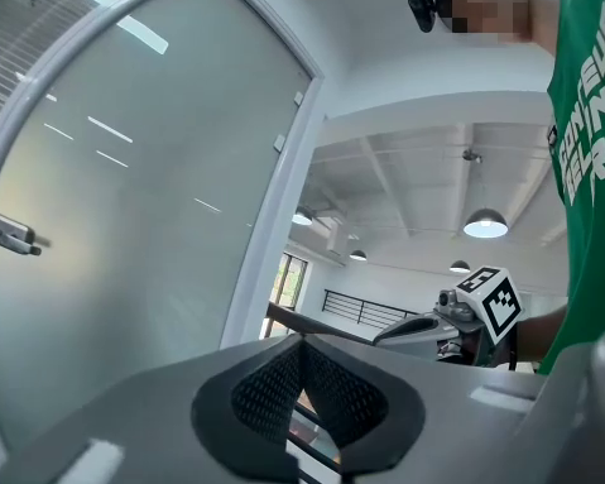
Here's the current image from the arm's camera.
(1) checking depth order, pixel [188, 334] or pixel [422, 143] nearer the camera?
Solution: pixel [188, 334]
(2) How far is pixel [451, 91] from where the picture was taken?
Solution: roughly 24.5 in
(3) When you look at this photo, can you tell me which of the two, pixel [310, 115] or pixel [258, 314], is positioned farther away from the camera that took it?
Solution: pixel [310, 115]
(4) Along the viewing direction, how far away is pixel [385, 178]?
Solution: roughly 128.8 in
